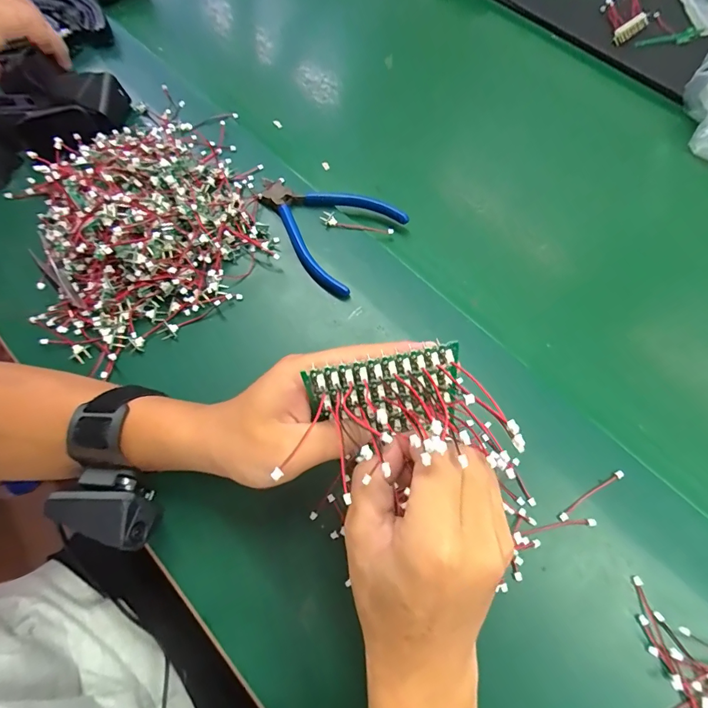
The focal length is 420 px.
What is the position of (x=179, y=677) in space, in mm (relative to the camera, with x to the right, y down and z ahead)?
(-158, 293, 378)

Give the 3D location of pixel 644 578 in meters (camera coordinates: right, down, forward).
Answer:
(0.194, 0.150, 0.279)

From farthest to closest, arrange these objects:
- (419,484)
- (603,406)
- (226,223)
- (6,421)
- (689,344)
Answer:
(603,406) > (689,344) > (226,223) > (6,421) > (419,484)

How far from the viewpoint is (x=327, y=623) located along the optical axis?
267mm

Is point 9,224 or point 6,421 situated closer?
point 6,421

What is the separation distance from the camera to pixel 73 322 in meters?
0.34

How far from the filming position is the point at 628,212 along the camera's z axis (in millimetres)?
546

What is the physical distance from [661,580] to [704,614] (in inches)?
1.25

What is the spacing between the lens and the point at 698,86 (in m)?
0.45

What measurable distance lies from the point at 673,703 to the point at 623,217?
0.52 meters

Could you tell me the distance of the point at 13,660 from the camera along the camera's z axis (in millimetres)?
285

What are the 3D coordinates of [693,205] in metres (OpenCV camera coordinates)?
(0.402, -0.176, 0.496)

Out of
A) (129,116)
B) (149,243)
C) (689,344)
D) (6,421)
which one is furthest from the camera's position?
(689,344)

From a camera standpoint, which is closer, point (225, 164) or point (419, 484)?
point (419, 484)

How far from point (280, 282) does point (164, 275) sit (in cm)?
9.5

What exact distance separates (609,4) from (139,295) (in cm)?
66.3

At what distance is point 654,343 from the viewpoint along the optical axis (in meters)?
0.57

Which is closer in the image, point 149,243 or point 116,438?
point 116,438

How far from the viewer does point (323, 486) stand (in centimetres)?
29.9

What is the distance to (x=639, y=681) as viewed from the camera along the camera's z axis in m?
0.26

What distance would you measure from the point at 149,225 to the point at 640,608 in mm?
442

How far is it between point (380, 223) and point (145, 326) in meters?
0.23

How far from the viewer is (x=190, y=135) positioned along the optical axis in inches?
16.50
